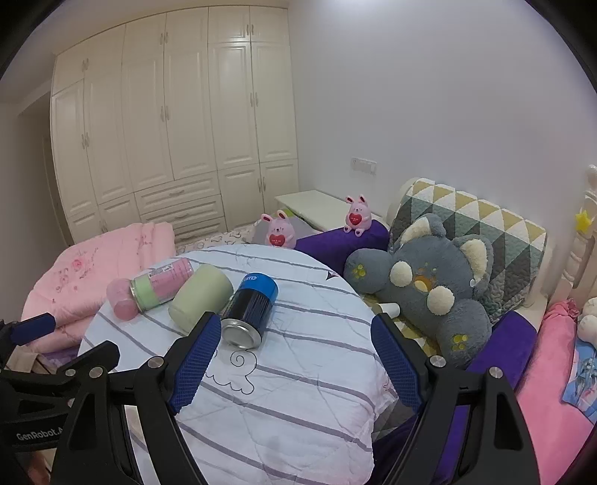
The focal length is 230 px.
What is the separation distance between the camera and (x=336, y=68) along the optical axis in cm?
118.9

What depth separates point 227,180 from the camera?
192.3cm

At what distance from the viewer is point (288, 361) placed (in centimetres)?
28.6

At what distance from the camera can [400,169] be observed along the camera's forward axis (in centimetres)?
107.6

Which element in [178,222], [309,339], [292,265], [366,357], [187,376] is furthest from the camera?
[178,222]

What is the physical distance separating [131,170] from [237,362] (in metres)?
1.975

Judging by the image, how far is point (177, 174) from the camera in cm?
170.5

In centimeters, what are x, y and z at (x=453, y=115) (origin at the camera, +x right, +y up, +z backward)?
(68.1, 60.1, -66.9)

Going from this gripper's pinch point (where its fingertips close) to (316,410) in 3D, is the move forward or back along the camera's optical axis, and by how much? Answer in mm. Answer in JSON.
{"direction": "forward", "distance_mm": 90}

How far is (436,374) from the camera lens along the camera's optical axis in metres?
0.066

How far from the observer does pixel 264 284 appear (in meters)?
0.352

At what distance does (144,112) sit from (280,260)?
6.178 ft

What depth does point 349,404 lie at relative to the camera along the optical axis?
22.5 centimetres

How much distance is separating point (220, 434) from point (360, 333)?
0.781 feet

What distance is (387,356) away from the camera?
9.4 centimetres

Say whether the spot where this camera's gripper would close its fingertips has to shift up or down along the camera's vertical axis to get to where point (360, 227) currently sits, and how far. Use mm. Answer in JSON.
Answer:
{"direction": "up", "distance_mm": 155}

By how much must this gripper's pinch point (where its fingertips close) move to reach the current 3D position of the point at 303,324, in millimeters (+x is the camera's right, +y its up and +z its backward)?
(13, -69, -216)

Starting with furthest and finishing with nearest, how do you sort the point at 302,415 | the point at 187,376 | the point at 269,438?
the point at 302,415 → the point at 269,438 → the point at 187,376

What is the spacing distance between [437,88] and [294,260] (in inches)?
39.68

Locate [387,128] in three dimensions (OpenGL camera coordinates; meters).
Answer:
(0.511, 0.704, -1.055)

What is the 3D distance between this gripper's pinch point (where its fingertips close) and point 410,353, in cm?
6.8

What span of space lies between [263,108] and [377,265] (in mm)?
1758

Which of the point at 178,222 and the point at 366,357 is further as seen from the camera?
the point at 178,222

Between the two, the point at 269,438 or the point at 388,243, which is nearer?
the point at 269,438

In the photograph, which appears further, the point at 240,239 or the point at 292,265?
the point at 240,239

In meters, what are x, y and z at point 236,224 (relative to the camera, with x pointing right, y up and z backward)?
(-0.556, 0.300, -2.137)

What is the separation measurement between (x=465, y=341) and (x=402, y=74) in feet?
3.934
